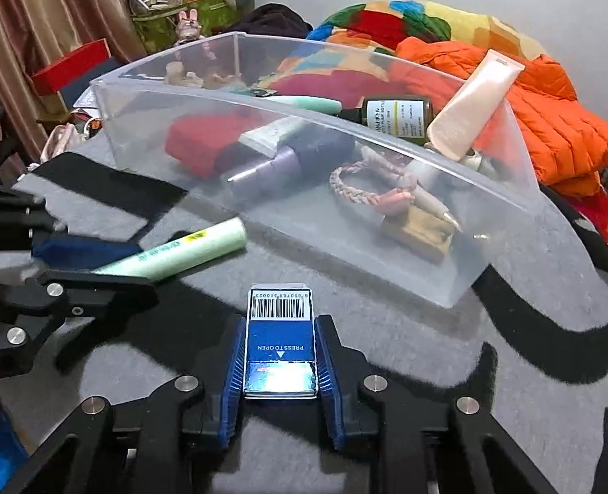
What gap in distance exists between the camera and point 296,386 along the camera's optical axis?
0.104 meters

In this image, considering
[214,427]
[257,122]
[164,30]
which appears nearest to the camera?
[214,427]

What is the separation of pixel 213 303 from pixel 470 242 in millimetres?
115

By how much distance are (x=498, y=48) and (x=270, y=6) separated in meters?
0.764

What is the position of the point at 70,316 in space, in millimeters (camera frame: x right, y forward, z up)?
(-94, 96, -28)

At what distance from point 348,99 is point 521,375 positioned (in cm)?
24.0

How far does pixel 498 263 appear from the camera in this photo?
0.539 ft

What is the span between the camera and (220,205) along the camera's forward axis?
0.579 ft

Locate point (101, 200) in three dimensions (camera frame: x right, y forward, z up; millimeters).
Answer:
(-142, 182, 34)

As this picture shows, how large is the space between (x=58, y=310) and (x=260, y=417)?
89 millimetres

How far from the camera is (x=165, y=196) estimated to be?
18.5 cm

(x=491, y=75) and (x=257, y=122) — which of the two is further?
(x=491, y=75)

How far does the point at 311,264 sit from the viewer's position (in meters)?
0.155

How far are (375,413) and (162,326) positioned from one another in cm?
10.0

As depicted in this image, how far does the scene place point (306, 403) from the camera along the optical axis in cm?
10.8

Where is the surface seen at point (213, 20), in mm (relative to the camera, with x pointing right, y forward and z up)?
(-459, 1298, 1242)

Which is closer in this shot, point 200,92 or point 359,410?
point 359,410

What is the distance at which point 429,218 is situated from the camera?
0.371 feet

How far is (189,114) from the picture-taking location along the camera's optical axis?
134mm

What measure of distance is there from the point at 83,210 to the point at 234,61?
0.203 metres

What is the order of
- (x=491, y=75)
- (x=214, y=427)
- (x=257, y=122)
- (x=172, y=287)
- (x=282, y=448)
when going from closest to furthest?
(x=214, y=427) → (x=282, y=448) → (x=257, y=122) → (x=172, y=287) → (x=491, y=75)

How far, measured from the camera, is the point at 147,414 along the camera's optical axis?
0.061 m

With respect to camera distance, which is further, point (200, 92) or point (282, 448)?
point (200, 92)
